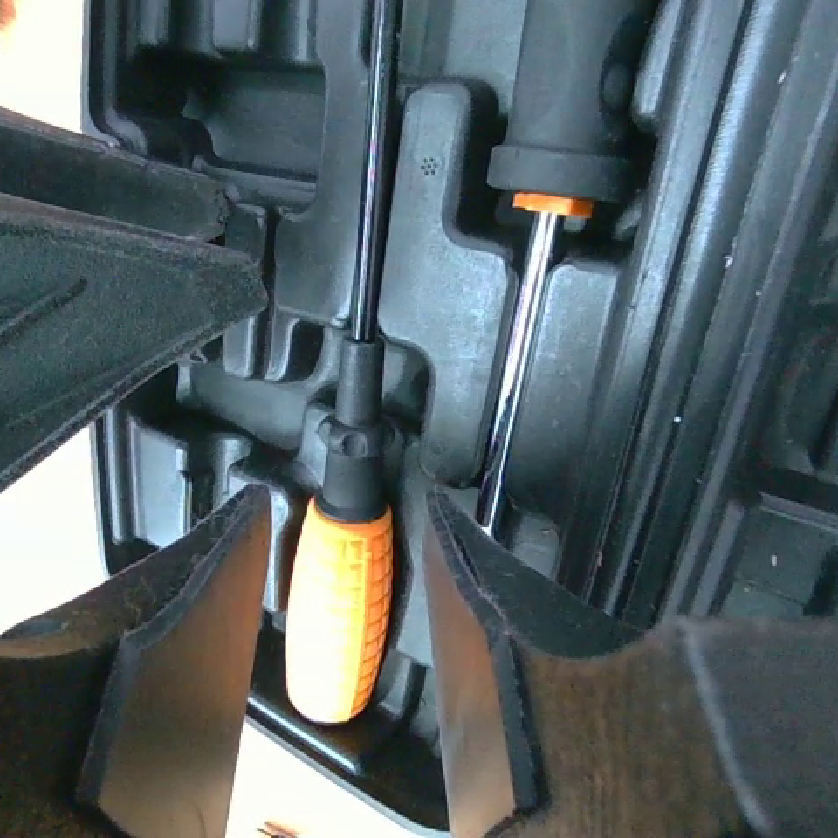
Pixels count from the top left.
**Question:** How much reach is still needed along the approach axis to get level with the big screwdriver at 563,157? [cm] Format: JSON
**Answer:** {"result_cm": 2.3}

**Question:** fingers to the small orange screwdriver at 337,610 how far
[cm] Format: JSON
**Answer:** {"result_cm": 3.2}

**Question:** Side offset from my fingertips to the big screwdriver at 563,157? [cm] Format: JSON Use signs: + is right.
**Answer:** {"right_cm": 3.8}

